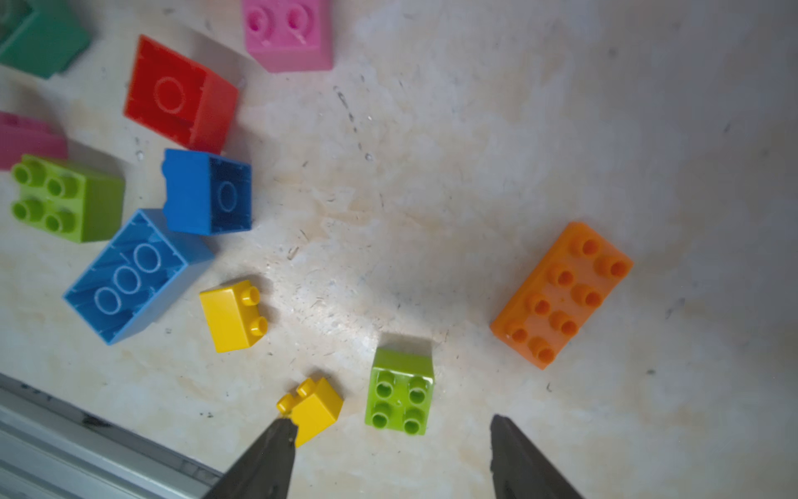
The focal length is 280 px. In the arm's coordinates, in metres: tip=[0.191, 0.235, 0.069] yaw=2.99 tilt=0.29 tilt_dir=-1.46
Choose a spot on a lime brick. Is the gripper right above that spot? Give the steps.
Lime brick: at (399, 391)
Where the gripper would land: (402, 355)
Gap right in the picture ≈ -0.001 m
Gap up in the picture ≈ -0.014 m
Picture right, in the arm's axes = (cos(yaw), sin(yaw)) = (cos(2.99), sin(2.99)) = (-0.989, 0.151)
Picture up, in the arm's axes = (-sin(yaw), cos(yaw)) = (-0.151, -0.989)
Move = gap right · picture right + gap up · picture up = -0.001 · (-0.989, 0.151) + (-0.014) · (-0.151, -0.989) = (0.003, 0.014) m
Goal = tip + move = (0.191, 0.235) + (0.003, 0.014) = (0.194, 0.249) m
Length of the move = √(0.003² + 0.014²) = 0.014 m
Lined up (within 0.02 m)? 0.014 < 0.02, so yes
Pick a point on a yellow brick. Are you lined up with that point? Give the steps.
Yellow brick: at (311, 409)
Where the gripper would land: (402, 355)
Gap right in the picture ≈ -0.047 m
Gap up in the picture ≈ -0.030 m
Picture right, in the arm's axes = (cos(yaw), sin(yaw)) = (cos(2.99), sin(2.99)) = (-0.989, 0.151)
Picture up, in the arm's axes = (-sin(yaw), cos(yaw)) = (-0.151, -0.989)
Move = gap right · picture right + gap up · picture up = -0.047 · (-0.989, 0.151) + (-0.030) · (-0.151, -0.989) = (0.051, 0.023) m
Goal = tip + move = (0.191, 0.235) + (0.051, 0.023) = (0.242, 0.258) m
Length of the move = √(0.051² + 0.023²) = 0.056 m
Lined up (within 0.02 m)? 0.056 ≥ 0.02, so no
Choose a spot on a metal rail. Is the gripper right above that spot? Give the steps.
Metal rail: at (65, 453)
Where the gripper would land: (402, 355)
Gap right in the picture ≈ -0.224 m
Gap up in the picture ≈ -0.083 m
Picture right, in the arm's axes = (cos(yaw), sin(yaw)) = (cos(2.99), sin(2.99)) = (-0.989, 0.151)
Picture up, in the arm's axes = (-sin(yaw), cos(yaw)) = (-0.151, -0.989)
Move = gap right · picture right + gap up · picture up = -0.224 · (-0.989, 0.151) + (-0.083) · (-0.151, -0.989) = (0.234, 0.048) m
Goal = tip + move = (0.191, 0.235) + (0.234, 0.048) = (0.425, 0.283) m
Length of the move = √(0.234² + 0.048²) = 0.239 m
Lined up (within 0.02 m)? 0.239 ≥ 0.02, so no
